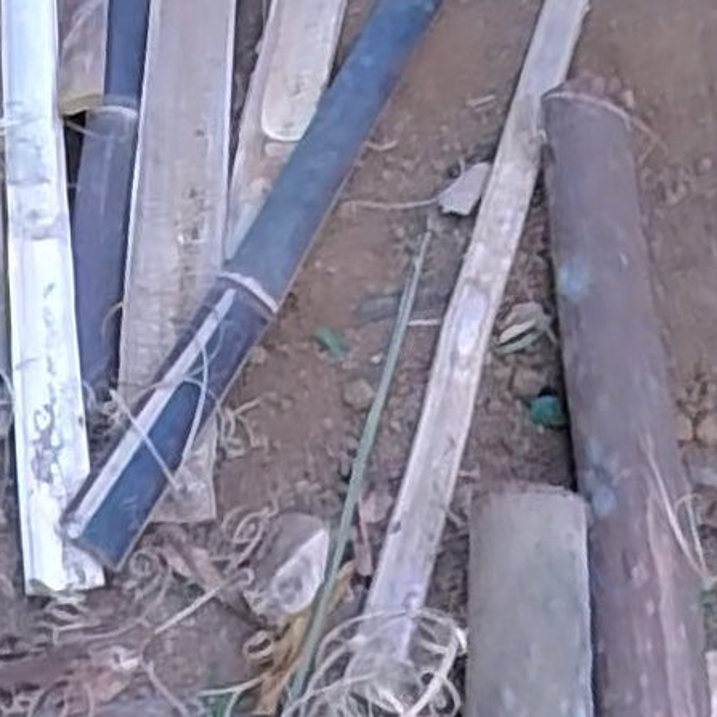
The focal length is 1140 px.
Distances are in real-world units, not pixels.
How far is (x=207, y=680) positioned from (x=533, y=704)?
17.5cm

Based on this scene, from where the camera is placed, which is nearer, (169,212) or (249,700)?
(249,700)

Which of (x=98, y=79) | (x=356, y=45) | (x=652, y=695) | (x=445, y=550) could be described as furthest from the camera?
(x=356, y=45)

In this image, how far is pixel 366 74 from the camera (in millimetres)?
821

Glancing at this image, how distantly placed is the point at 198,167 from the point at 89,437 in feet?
0.70

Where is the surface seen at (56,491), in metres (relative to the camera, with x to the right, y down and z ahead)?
(-0.173, 0.077, 0.648)

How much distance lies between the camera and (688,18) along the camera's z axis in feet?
3.04

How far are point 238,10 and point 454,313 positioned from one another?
299 mm

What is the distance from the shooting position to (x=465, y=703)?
0.59 m

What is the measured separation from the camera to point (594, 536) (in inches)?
25.71

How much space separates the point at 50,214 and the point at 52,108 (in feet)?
0.25

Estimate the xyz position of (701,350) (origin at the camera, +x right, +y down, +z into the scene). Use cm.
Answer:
(22.0, -0.6, 76.6)

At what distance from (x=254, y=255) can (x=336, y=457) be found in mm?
141

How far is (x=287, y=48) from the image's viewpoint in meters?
0.84

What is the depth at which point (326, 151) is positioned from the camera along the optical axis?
770 millimetres

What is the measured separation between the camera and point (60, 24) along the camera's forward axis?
0.78 m

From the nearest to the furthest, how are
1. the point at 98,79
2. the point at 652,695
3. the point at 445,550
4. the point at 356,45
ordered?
the point at 652,695
the point at 445,550
the point at 98,79
the point at 356,45

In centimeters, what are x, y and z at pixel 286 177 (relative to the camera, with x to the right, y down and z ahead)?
(-4.9, -12.4, 77.7)

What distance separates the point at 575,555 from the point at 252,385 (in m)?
0.23

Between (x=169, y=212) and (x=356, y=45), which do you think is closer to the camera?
(x=169, y=212)

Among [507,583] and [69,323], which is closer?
[507,583]

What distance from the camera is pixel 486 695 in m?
0.59

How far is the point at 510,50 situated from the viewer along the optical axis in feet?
2.88
